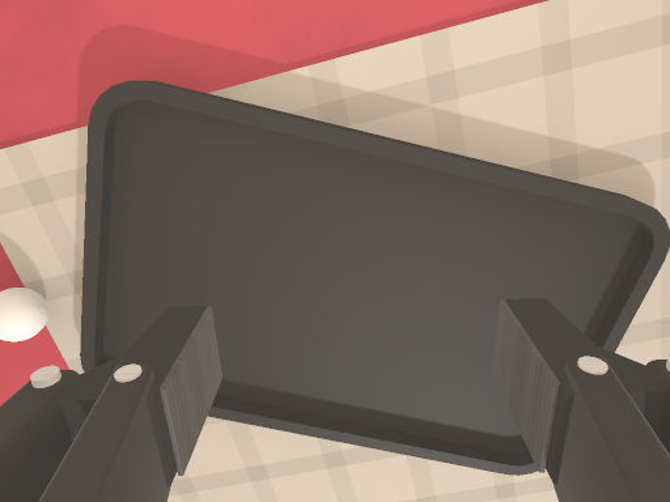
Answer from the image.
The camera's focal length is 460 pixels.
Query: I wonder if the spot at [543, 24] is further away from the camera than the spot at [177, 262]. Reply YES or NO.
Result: NO.
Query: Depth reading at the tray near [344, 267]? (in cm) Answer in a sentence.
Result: Looking through the camera, the tray near [344, 267] is about 21.8 centimeters away.
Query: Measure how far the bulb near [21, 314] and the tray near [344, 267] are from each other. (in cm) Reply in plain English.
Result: Straight-line distance, the bulb near [21, 314] to the tray near [344, 267]: 15.0 centimeters.
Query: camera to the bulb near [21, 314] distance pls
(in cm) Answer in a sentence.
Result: In camera coordinates, the bulb near [21, 314] has a depth of 21.0 centimeters.
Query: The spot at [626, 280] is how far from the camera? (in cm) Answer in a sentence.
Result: In this image, the depth of the spot at [626, 280] is roughly 21.5 centimeters.
